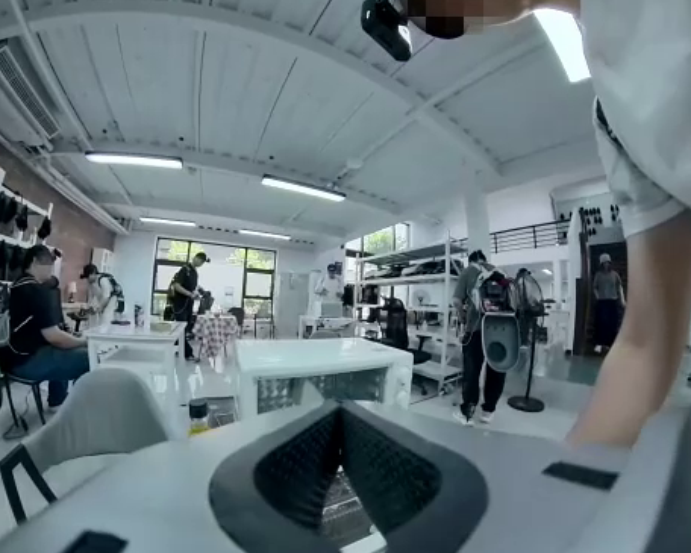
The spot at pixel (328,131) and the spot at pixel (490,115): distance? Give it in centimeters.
176.9 centimeters.
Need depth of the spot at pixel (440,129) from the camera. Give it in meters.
1.976 meters.
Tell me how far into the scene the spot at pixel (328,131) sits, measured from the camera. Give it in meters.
2.401 meters.
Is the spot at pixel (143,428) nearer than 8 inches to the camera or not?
No.
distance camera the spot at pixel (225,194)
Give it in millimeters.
3979 millimeters.
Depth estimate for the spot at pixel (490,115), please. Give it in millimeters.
1884 millimeters.
